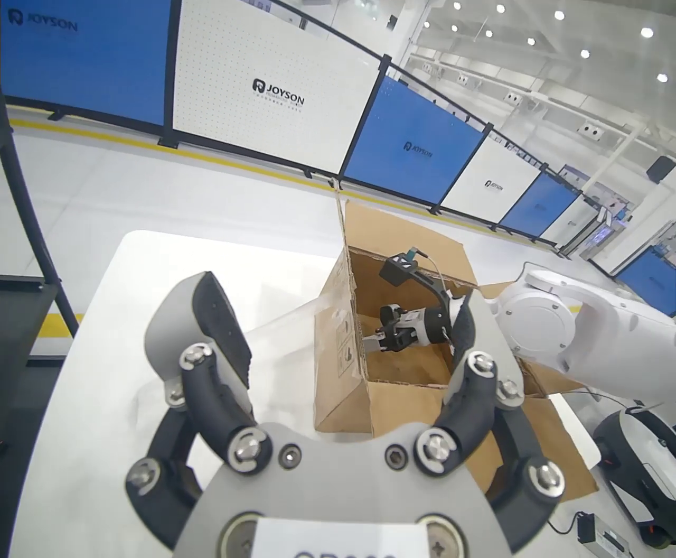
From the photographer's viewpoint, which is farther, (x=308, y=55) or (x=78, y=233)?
(x=308, y=55)

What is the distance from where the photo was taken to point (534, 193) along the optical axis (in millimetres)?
3644

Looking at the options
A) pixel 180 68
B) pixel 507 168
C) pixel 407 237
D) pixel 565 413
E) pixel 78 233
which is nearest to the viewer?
pixel 407 237

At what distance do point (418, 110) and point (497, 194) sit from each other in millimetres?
1884

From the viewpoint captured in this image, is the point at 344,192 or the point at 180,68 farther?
the point at 344,192

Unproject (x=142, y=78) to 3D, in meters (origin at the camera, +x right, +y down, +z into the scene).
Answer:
(-1.419, -1.416, 1.641)

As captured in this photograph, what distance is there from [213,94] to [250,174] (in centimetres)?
61.6

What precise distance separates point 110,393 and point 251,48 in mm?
2306

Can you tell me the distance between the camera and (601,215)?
4460mm

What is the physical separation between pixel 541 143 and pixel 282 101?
21.120ft

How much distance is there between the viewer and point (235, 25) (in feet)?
5.201

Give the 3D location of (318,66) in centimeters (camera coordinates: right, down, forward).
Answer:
(-19.7, -164.9, 188.1)

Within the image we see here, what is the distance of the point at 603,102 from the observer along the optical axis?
515.0cm

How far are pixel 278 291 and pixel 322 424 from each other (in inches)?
10.40

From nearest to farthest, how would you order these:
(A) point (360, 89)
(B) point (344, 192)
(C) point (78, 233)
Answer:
(C) point (78, 233)
(A) point (360, 89)
(B) point (344, 192)

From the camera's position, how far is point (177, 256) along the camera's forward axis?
469mm

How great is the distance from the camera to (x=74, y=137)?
1.565 m

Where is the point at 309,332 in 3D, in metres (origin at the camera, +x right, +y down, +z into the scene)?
(-0.064, 0.099, 0.473)

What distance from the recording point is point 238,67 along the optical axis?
1.761 meters

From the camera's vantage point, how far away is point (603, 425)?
135.5cm

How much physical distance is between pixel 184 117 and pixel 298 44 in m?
1.027

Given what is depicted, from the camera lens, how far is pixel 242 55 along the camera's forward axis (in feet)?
5.640

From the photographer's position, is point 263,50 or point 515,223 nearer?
point 263,50
